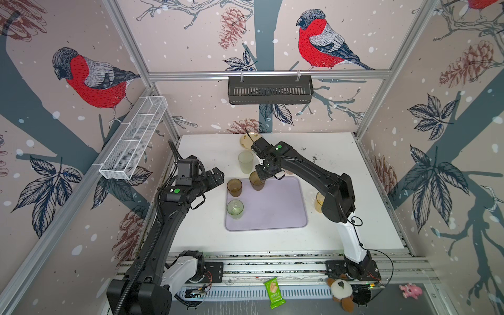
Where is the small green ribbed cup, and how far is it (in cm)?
(235, 207), 90.7 cm
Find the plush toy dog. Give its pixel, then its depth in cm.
(342, 290), 68.0 cm
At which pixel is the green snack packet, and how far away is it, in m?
(272, 287), 0.701 m
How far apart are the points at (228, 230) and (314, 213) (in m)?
0.407
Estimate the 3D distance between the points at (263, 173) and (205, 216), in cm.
34.0
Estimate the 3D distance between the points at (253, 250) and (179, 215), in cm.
43.4
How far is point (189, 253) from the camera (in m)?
0.665
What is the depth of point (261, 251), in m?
0.810
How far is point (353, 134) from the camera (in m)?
1.260
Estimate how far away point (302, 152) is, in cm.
115.0
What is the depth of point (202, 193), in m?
0.659
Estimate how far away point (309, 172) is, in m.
0.580
